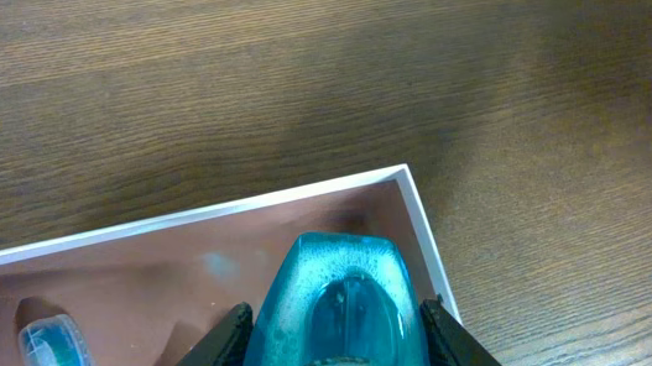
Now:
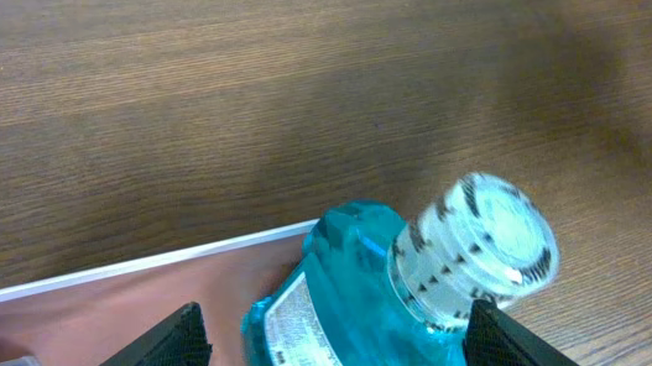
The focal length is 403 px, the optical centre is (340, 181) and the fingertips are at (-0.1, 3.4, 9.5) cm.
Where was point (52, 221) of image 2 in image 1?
[81, 180]
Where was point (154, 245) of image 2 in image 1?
[183, 204]
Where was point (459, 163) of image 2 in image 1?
[498, 124]
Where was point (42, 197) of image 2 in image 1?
[71, 155]
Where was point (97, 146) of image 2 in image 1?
[123, 103]
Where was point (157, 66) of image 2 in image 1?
[181, 20]
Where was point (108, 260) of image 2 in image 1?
[139, 217]
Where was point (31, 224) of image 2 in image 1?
[61, 182]
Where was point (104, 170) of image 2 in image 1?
[131, 128]
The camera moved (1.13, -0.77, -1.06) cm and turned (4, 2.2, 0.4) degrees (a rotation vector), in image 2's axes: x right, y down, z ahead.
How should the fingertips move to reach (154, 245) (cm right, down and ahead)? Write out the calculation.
Same point in image 1: (183, 204)
Lens distortion: small, but the shift is too small to rely on once the turn is undone
Depth by eye ≈ 24.4 cm
Right of the camera = (x - centre x) · depth / focal length = (154 - 340) · 24.4 / 403 = -11.3 cm
Down from the camera = (y - centre y) · depth / focal length = (245 - 181) · 24.4 / 403 = 3.9 cm
Offset = (right, down, depth) - fingertips = (-11.3, 3.9, 24.4) - (-0.1, 3.4, 9.5) = (-11.2, 0.5, 14.9) cm
Is that point where the fingertips would close? no
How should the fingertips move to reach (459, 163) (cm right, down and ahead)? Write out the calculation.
Same point in image 1: (498, 124)
Lens distortion: small
Corrected for the turn = (498, 124) rotated by (-4, -2.2, -0.4) degrees = (479, 152)
Shift in x = 479 - 459 = 20 px
Pixels from centre = 479 - 340 = 139 px
Depth = (focal length · move right - pixels from centre · move ahead) / shift = (403 · 1.13 - 139 · (-1.06)) / 20 = (455.39 - (-147.34)) / 20 = 602.73 / 20 = 30.1 cm
Right of the camera = (x - centre x) · depth / focal length = (459 - 340) · 30.1 / 403 = 8.9 cm
Down from the camera = (y - centre y) · depth / focal length = (163 - 181) · 30.1 / 403 = -1.3 cm
Offset = (right, down, depth) - fingertips = (8.9, -1.3, 30.1) - (-0.1, 3.4, 9.5) = (9.0, -4.7, 20.6) cm
Is that point where the fingertips would close? no
